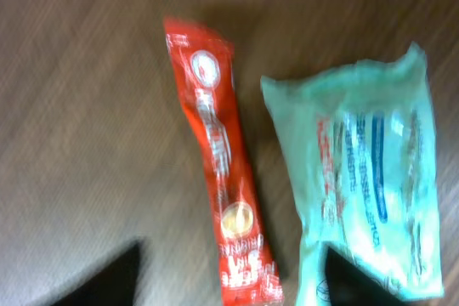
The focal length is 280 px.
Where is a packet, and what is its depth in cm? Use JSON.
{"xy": [352, 114], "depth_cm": 12.4}
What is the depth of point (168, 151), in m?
0.154
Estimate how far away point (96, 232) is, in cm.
15.6
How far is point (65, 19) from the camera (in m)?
0.150
